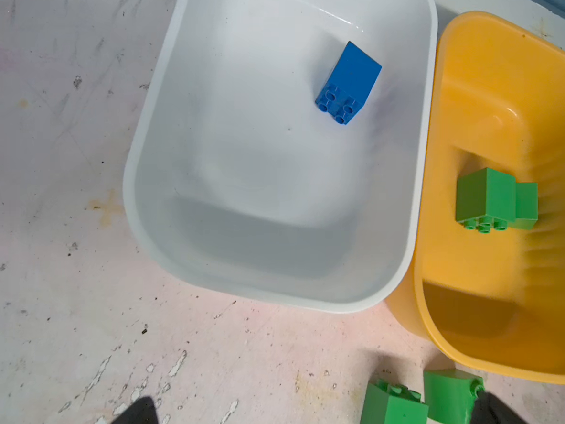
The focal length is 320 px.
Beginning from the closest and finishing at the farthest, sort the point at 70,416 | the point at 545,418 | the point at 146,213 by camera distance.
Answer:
the point at 146,213, the point at 70,416, the point at 545,418

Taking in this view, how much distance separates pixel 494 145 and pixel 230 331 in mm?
280

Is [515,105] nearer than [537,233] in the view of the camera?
No

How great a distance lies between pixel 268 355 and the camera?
0.728 ft

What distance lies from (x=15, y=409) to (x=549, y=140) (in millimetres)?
435

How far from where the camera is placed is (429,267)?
0.253 m

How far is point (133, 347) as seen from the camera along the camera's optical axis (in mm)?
209

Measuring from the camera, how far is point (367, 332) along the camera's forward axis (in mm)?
238

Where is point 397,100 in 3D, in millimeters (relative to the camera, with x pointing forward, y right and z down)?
(240, 89, -79)

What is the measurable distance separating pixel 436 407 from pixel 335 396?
0.253ft

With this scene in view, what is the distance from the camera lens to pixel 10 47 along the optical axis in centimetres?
22.9

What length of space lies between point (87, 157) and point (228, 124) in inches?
3.66

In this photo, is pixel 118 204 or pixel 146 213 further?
pixel 118 204

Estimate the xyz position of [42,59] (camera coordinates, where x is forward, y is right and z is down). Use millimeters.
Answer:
(231, -155, -93)

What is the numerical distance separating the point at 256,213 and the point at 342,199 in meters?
0.068

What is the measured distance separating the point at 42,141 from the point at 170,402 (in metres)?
0.174

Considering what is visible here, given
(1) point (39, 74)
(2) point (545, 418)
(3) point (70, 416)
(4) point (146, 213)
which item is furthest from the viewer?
(2) point (545, 418)

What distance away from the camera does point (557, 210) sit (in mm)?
253

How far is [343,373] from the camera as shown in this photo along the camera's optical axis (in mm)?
229

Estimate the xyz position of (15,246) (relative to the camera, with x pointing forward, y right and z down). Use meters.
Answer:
(0.209, -0.157, 0.019)

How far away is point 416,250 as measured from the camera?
186mm

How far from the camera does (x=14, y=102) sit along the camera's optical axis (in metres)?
0.223
